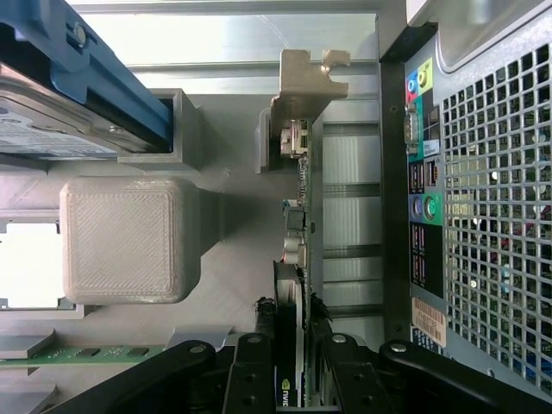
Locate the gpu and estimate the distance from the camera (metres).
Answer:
(298, 215), 0.150 metres

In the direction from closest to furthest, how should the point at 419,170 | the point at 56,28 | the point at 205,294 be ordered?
the point at 56,28 → the point at 419,170 → the point at 205,294

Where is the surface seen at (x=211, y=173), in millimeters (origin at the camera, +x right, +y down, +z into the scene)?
(-39, -23, 212)

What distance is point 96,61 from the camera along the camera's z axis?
0.10 meters

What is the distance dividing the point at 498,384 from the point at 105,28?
264 mm

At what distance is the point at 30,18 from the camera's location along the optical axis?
6.8 centimetres

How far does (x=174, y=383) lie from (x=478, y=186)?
134 mm

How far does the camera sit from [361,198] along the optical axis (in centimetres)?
22.1

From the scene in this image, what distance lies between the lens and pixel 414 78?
190 mm

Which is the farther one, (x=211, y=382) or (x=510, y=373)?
(x=510, y=373)

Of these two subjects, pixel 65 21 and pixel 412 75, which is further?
pixel 412 75

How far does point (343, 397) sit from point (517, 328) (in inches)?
3.40

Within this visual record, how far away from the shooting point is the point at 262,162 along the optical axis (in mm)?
176

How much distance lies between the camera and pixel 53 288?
194 millimetres

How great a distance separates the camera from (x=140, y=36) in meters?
0.22

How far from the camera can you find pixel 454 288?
15.9 cm

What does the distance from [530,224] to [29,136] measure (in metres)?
0.19

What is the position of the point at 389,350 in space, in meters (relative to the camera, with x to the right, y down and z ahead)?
(0.034, 0.041, 0.100)
